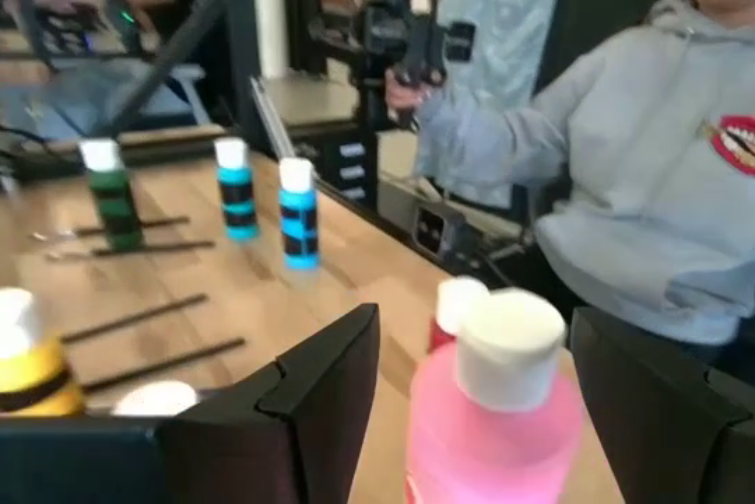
Query: If only the left half of the picture were blacked out, would the yellow-banded bottle at (32, 385) be mostly blacked out too?
A: yes B: no
Result: A
Query: Suppose the lens faces south horizontally: is the yellow-banded bottle at (32, 385) more to the east or west of the image centre?
A: west B: east
Result: B
Query: Would the yellow-banded bottle at (32, 385) need a longer hook than the pink bottle at (488, 462) to pull it in to the camera?
A: no B: yes
Result: B
